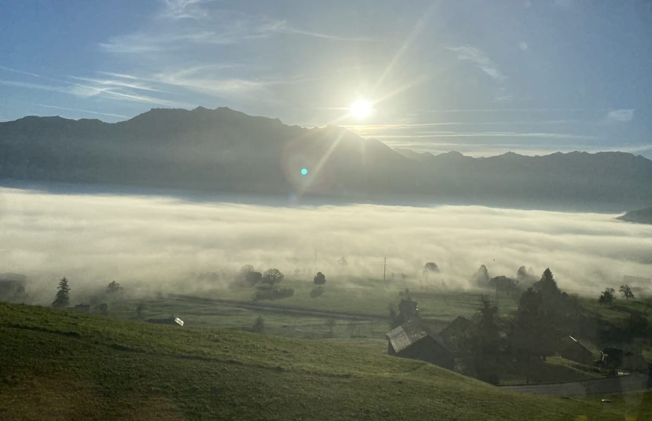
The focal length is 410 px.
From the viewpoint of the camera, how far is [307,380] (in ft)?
74.1

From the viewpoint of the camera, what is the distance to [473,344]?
56031 mm

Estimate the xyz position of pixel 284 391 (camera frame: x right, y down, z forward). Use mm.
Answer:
(-2080, 9187, 20547)

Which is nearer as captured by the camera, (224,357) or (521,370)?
(224,357)

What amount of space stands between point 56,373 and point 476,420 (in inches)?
795

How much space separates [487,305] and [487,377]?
1646cm

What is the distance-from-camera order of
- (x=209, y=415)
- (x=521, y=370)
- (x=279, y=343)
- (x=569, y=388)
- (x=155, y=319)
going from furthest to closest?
(x=155, y=319) → (x=521, y=370) → (x=569, y=388) → (x=279, y=343) → (x=209, y=415)

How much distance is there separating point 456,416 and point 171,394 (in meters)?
13.9

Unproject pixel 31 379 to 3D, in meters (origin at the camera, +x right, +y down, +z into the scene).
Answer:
(-13.08, 7.51, 17.98)

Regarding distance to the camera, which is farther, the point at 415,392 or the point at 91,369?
the point at 415,392

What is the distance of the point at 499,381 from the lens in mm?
45375

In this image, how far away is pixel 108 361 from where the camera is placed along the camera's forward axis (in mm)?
20609

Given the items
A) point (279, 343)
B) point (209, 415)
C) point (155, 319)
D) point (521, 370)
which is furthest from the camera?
point (155, 319)

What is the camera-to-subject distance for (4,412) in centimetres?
1548

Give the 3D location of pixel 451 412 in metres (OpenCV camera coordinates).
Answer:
(6.46, 10.36, 20.80)

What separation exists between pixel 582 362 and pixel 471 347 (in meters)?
18.2

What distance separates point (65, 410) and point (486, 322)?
56.1 metres

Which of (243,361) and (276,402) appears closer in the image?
(276,402)

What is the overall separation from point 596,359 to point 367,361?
1941 inches

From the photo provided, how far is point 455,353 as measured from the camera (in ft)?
185

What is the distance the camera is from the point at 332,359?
28.6 meters

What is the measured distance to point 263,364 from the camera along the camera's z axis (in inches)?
942

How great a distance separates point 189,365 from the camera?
71.9ft
